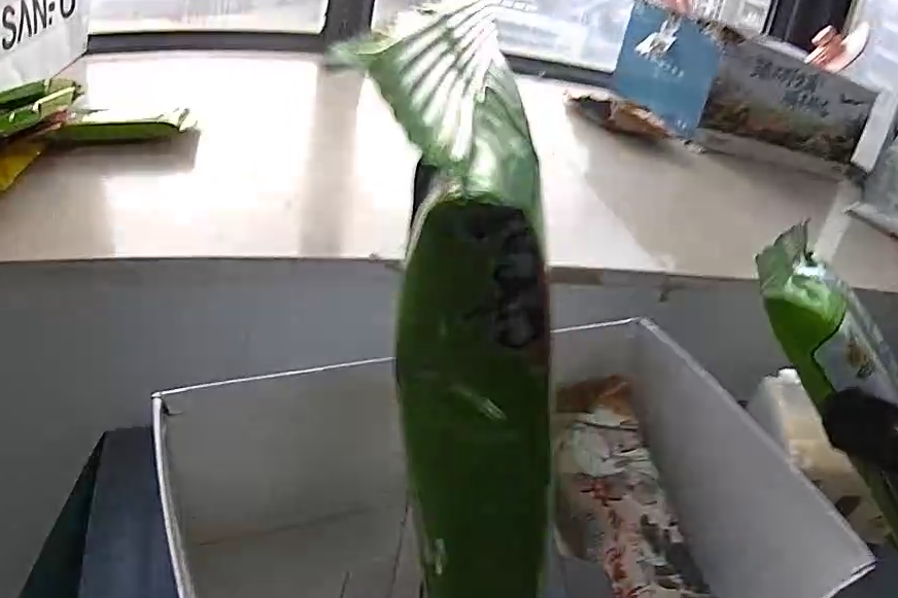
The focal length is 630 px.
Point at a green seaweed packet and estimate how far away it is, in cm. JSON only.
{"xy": [478, 416], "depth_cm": 5.8}
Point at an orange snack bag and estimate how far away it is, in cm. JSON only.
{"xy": [622, 498], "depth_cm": 33.6}
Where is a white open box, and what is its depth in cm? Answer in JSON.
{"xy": [756, 498], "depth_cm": 31.8}
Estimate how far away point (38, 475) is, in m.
0.381
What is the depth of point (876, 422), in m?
0.150
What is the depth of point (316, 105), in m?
0.572
